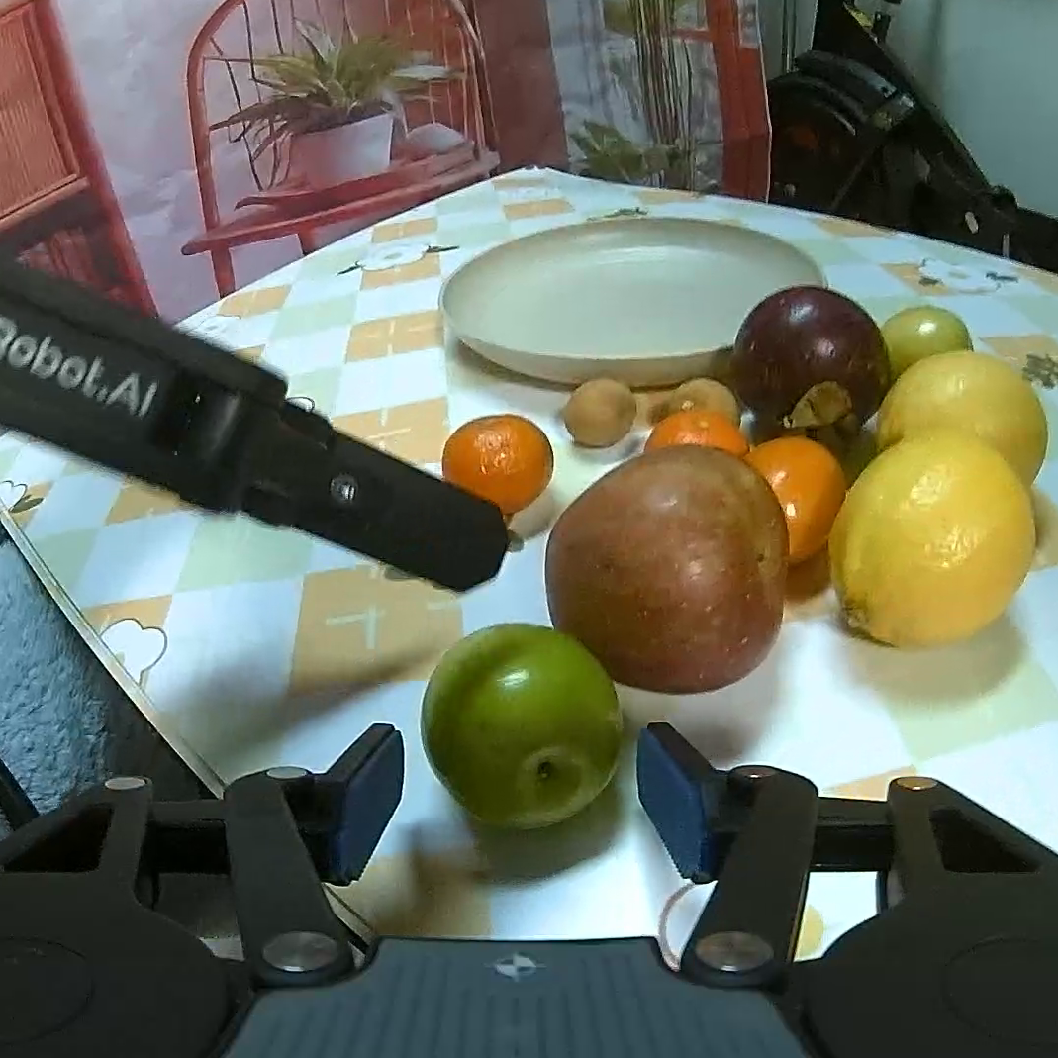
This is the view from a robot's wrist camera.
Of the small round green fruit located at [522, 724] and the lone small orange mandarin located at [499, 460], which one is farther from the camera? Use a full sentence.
Of the lone small orange mandarin located at [499, 460] and the small round green fruit located at [522, 724], the more remote from the camera is the lone small orange mandarin.
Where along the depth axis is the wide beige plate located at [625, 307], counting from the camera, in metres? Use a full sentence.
From the viewpoint of this photo, the wide beige plate located at [625, 307] is 0.359 metres away.
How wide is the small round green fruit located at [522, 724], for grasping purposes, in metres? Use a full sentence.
The real width of the small round green fruit located at [522, 724] is roughly 0.042 metres.
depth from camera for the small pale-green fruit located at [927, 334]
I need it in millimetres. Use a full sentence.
In this image, the depth of the small pale-green fruit located at [927, 334] is roughly 241 millimetres.
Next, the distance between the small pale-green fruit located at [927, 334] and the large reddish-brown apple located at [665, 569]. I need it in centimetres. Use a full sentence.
The large reddish-brown apple located at [665, 569] lies at a distance from the small pale-green fruit located at [927, 334] of about 17.4 centimetres.
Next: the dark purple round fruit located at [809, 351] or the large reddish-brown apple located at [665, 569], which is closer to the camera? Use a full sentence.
Out of the dark purple round fruit located at [809, 351] and the large reddish-brown apple located at [665, 569], closest to the camera is the large reddish-brown apple.
